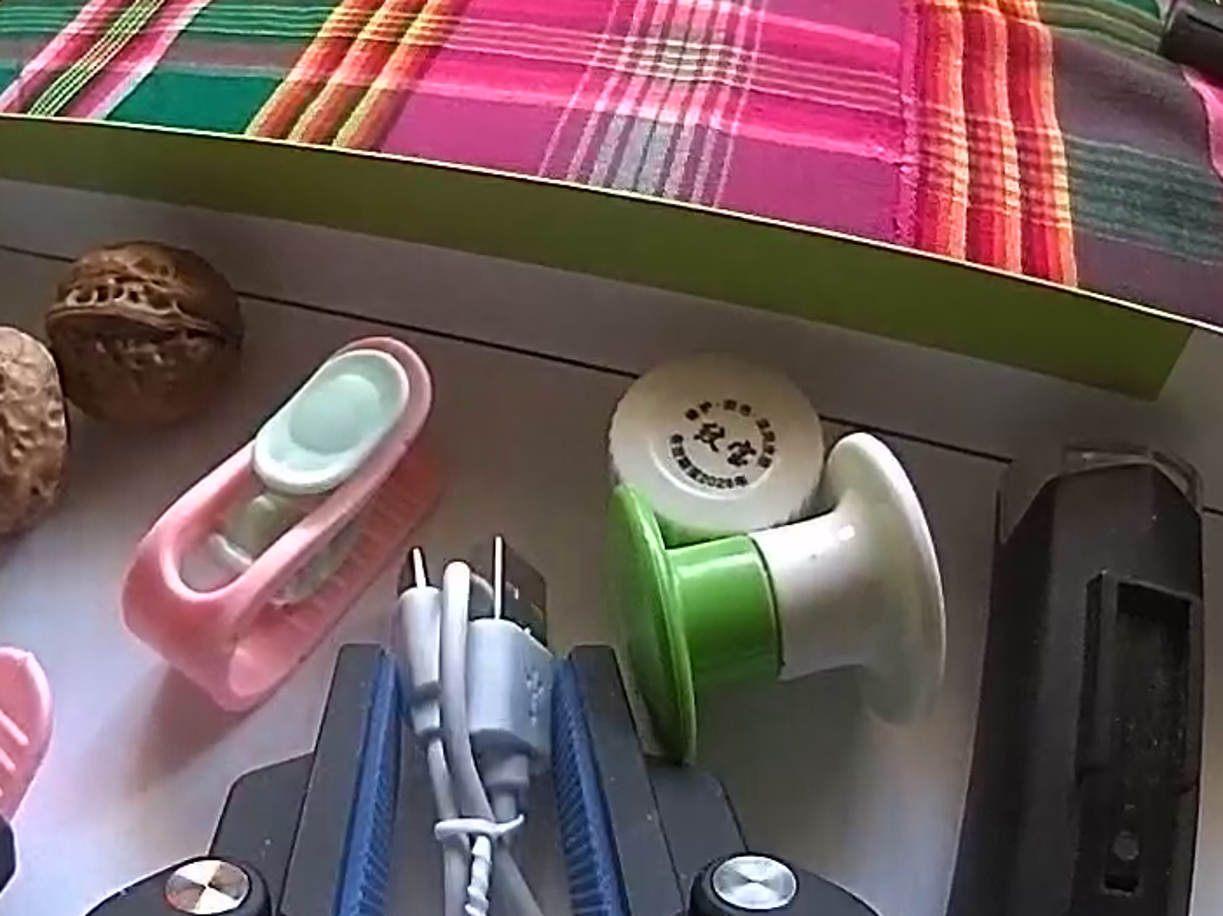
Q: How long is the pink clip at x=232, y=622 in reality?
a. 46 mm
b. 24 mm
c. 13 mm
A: a
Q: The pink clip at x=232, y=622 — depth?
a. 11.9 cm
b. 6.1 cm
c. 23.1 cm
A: a
